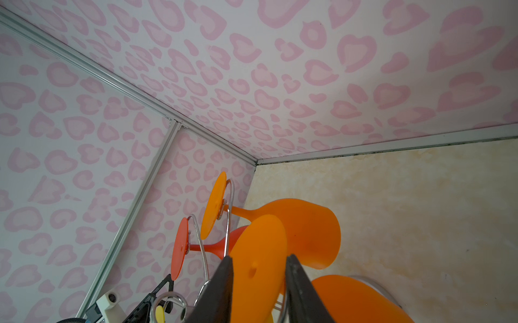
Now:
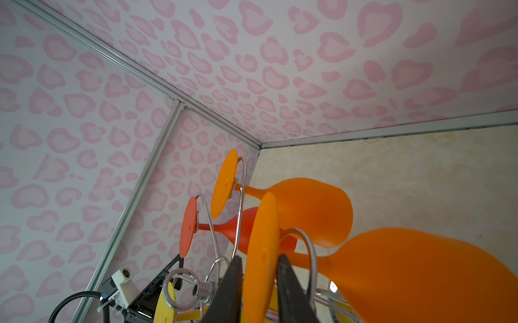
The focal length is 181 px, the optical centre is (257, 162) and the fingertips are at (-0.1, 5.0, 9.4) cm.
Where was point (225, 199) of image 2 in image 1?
[213, 221]
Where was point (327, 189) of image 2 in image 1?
[315, 210]
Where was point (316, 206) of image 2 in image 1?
[303, 225]
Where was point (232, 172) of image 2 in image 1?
[221, 194]
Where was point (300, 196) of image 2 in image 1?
[287, 216]
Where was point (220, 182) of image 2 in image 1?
[211, 203]
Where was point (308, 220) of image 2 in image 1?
[296, 241]
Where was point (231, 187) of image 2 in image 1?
[220, 209]
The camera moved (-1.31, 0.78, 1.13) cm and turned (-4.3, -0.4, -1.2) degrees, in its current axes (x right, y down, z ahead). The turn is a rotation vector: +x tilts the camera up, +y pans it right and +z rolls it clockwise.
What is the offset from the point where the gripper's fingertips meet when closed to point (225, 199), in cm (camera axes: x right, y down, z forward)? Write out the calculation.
In image 1: (213, 221)
Lens distortion: small, but non-square pixels can throw off triangulation
Depth by eye ≈ 18.9 cm
Right of the camera ≈ -3.4 cm
Down from the camera ≈ 3.7 cm
Offset = (right, down, depth) - fingertips = (-3.4, 3.7, 18.9) - (-0.1, 5.0, 9.4) = (-3.3, -1.3, 9.5) cm
If I closed now, would that point be between the fingertips? no
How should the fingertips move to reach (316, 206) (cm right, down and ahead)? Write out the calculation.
In image 1: (303, 225)
Lens distortion: small
With the camera's turn undone = (303, 225) rotated by (4.3, 0.4, 1.2) degrees = (302, 211)
Disparity in x = 302 - 316 = -14 px
Pixels from centre = 302 - 257 = 45 px
Depth = (focal length · move right - pixels from centre · move ahead) / disparity = (181 · (-1.31) - 45 · 1.13) / (-14) = (-237.11 - 50.85) / (-14) = -287.96 / (-14) = 20.6 cm
Right of the camera ≈ 6.7 cm
Down from the camera ≈ 4.7 cm
Offset = (right, down, depth) - fingertips = (6.7, 4.7, 20.6) - (-0.1, 5.0, 9.4) = (6.8, -0.3, 11.2) cm
If I closed now, would that point be between the fingertips? no
